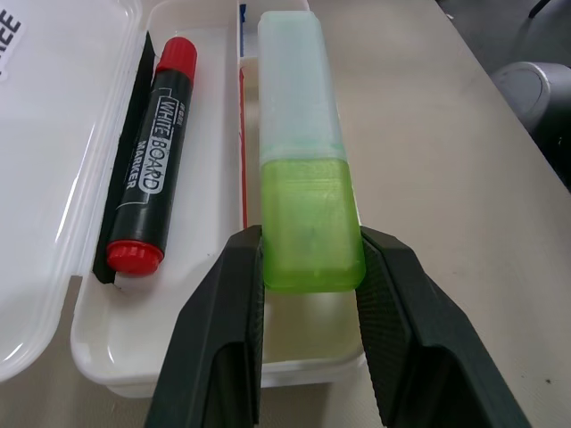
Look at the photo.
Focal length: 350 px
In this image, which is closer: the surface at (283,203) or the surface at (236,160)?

surface at (283,203)

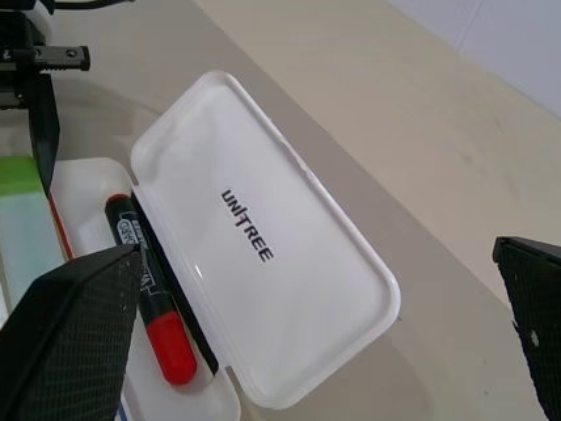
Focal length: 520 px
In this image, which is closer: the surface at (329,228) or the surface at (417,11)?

surface at (329,228)

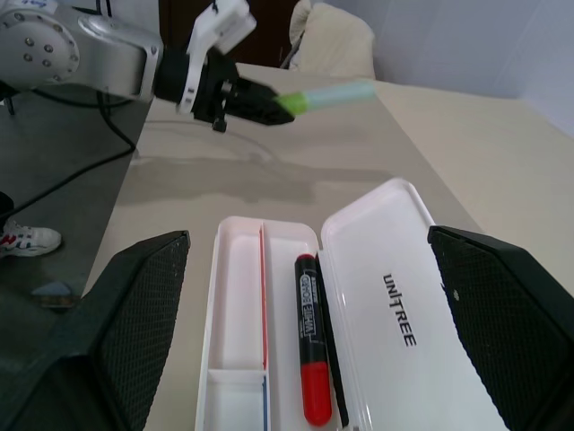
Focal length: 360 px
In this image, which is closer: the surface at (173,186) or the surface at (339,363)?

surface at (339,363)

